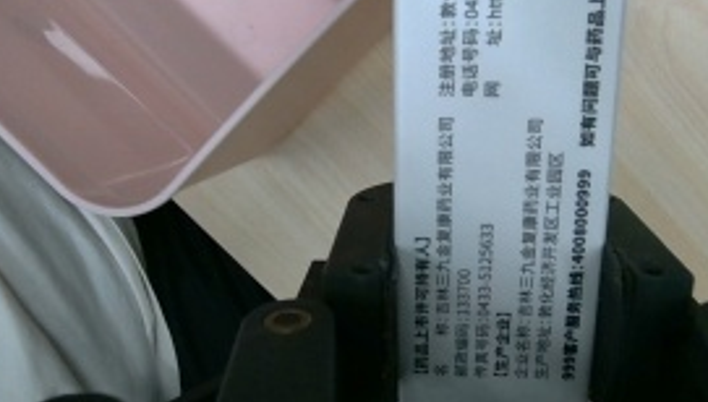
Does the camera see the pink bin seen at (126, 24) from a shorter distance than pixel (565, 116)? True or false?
False.
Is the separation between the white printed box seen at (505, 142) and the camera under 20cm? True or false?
True.
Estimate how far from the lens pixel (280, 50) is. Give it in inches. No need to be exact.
Approx. 12in.
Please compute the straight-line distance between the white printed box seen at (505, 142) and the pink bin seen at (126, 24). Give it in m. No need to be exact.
Approx. 0.28m.
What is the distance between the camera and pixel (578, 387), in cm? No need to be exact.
Approx. 8cm.
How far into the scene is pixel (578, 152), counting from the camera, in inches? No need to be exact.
Approx. 3in.
